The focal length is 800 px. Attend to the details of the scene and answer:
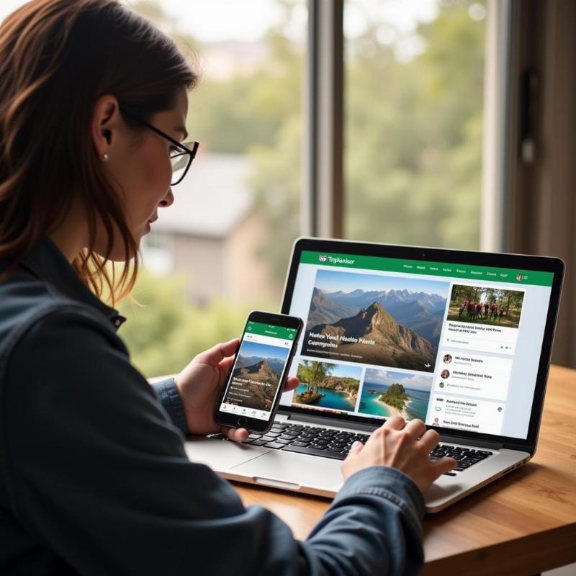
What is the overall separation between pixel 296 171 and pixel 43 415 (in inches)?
74.7

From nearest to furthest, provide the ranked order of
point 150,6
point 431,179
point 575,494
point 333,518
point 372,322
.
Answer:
point 333,518 < point 575,494 < point 372,322 < point 150,6 < point 431,179

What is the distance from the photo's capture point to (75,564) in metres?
0.65

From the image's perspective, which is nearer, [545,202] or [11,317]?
[11,317]

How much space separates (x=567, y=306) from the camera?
2861mm

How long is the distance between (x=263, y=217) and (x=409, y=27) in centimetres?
78

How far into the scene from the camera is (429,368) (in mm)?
1160

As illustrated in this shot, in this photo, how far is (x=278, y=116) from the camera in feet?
8.09

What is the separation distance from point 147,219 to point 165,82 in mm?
162

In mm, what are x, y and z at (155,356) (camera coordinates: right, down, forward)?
(-409, 213, 2467)

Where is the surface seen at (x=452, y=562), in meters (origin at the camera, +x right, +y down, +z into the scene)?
(0.17, 0.28, 0.82)

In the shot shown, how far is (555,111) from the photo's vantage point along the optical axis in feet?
8.93

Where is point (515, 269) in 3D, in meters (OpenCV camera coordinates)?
(0.33, -0.03, 1.15)

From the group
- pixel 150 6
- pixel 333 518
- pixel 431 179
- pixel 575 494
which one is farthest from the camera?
pixel 431 179

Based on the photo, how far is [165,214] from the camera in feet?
8.46

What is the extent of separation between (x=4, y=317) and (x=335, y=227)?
5.68 feet

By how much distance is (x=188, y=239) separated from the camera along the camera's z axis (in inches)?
103

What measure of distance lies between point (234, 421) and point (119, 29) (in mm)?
571

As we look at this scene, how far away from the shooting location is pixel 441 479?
3.22 feet

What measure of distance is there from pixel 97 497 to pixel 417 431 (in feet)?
1.44

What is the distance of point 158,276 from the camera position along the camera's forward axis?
2.57 m

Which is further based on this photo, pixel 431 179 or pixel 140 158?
pixel 431 179
